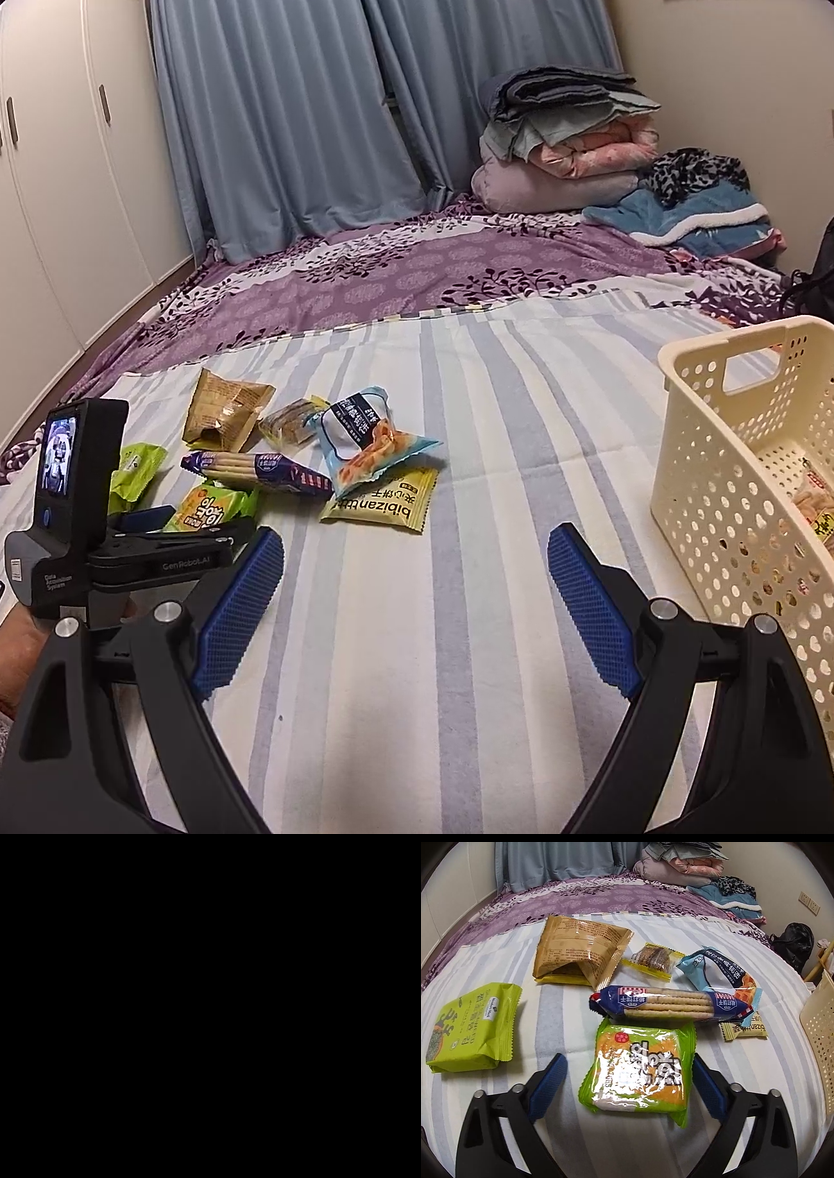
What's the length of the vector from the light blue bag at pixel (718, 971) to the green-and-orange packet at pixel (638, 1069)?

13.1 cm

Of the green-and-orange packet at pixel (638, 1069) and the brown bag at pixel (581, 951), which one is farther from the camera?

the brown bag

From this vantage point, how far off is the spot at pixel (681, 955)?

17.7 cm

